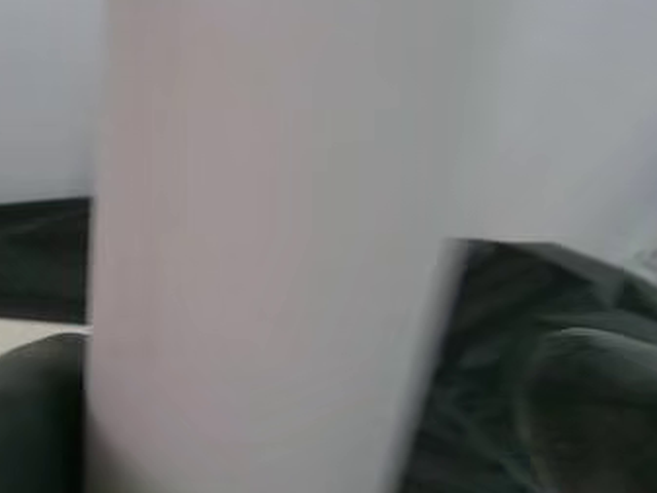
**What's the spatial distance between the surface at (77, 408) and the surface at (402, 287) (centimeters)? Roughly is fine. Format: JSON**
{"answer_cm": 4}

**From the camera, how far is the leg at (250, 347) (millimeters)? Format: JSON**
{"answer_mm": 68}

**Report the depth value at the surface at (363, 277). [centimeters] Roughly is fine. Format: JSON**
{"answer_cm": 7}

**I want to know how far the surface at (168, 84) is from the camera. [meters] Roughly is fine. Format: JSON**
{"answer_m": 0.07}

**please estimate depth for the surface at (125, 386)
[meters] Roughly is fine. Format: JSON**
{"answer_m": 0.07}

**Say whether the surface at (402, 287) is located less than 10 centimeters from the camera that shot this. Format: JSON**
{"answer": true}

